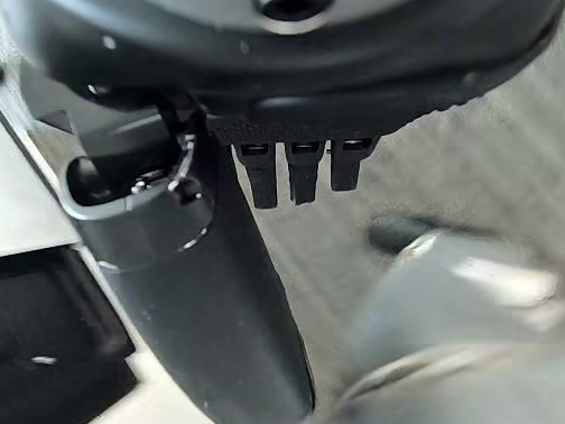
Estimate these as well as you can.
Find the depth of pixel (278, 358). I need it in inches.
3.9 in
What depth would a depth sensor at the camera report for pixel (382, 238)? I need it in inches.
22.7 in
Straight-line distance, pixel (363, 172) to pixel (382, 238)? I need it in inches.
4.5 in
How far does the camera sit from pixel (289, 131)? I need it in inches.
3.0 in
